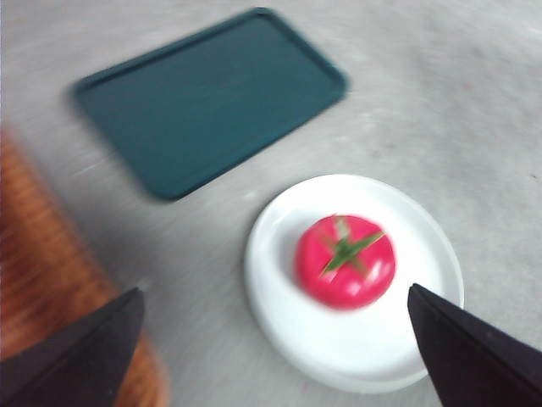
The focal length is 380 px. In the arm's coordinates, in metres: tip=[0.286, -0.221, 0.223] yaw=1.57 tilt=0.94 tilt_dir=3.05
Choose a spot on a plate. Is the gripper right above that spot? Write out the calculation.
Plate: at (362, 351)
Where the gripper would land: (249, 388)
Offset right in the image ≈ 0.090 m
Offset up in the image ≈ 0.027 m
Image right, in the arm's axes = (cos(yaw), sin(yaw)) = (cos(1.57), sin(1.57)) = (0.001, 1.000)
Image up, in the arm's axes = (-sin(yaw), cos(yaw)) = (-1.000, 0.001)
Move = offset right * image right + offset up * image up = 0.090 * (0.001, 1.000) + 0.027 * (-1.000, 0.001) = (-0.027, 0.090) m
New position = tip + move = (0.286, -0.221) + (-0.027, 0.090) = (0.259, -0.131) m
Distance to move = sqrt((-0.027)^2 + 0.090^2) = 0.094 m
Lined up (within 0.02 m)? 0.094 >= 0.02, so no
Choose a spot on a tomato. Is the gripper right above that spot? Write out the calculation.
Tomato: at (345, 259)
Where the gripper would land: (249, 388)
Offset right in the image ≈ 0.066 m
Offset up in the image ≈ 0.080 m
Image right, in the arm's axes = (cos(yaw), sin(yaw)) = (cos(1.57), sin(1.57)) = (0.001, 1.000)
Image up, in the arm's axes = (-sin(yaw), cos(yaw)) = (-1.000, 0.001)
Move = offset right * image right + offset up * image up = 0.066 * (0.001, 1.000) + 0.080 * (-1.000, 0.001) = (-0.080, 0.066) m
New position = tip + move = (0.286, -0.221) + (-0.080, 0.066) = (0.206, -0.155) m
Distance to move = sqrt((-0.080)^2 + 0.066^2) = 0.104 m
Lined up (within 0.02 m)? 0.104 >= 0.02, so no
